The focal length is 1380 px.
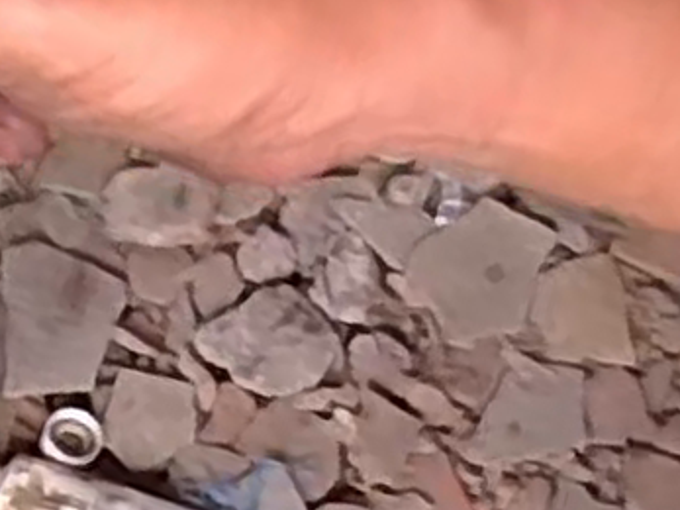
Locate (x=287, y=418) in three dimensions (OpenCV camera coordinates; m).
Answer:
(-0.027, 0.085, 0.709)

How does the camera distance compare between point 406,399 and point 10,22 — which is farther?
point 406,399

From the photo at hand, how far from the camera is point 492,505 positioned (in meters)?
0.689

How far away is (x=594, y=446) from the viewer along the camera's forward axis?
70.5 cm

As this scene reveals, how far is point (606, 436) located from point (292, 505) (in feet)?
0.555

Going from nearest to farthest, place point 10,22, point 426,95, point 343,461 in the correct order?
point 10,22
point 426,95
point 343,461

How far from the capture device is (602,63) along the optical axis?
0.771ft

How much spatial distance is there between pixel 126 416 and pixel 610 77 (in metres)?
0.502

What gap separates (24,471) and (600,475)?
0.942 ft

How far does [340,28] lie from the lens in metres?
0.212

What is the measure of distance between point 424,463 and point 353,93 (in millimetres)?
493

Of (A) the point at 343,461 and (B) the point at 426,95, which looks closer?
(B) the point at 426,95

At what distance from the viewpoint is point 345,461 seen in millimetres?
698

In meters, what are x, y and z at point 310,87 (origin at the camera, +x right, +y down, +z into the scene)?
(-0.005, -0.026, 0.217)

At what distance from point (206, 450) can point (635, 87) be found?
0.492 m

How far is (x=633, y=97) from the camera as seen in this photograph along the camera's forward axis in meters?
0.240

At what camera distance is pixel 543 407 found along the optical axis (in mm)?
713

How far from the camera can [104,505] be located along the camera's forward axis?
659 mm

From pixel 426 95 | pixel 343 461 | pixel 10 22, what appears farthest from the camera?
pixel 343 461

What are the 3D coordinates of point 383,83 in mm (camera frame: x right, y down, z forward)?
(7, -27, 224)

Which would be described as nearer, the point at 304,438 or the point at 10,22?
the point at 10,22

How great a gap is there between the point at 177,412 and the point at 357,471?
98mm

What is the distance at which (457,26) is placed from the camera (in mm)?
222
